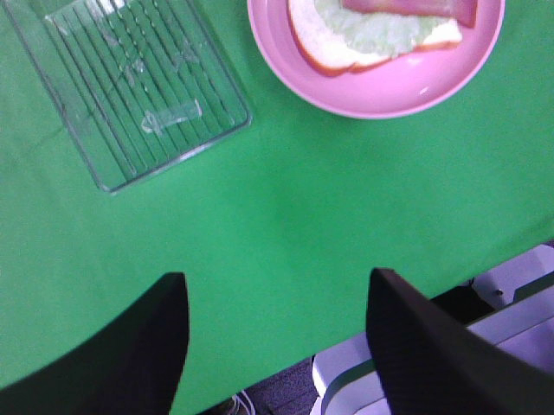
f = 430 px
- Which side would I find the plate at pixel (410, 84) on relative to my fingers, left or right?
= right
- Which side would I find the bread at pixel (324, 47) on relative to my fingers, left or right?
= right
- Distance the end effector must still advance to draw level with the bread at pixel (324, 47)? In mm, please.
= 279
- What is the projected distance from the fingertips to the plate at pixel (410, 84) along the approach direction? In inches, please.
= 11.2
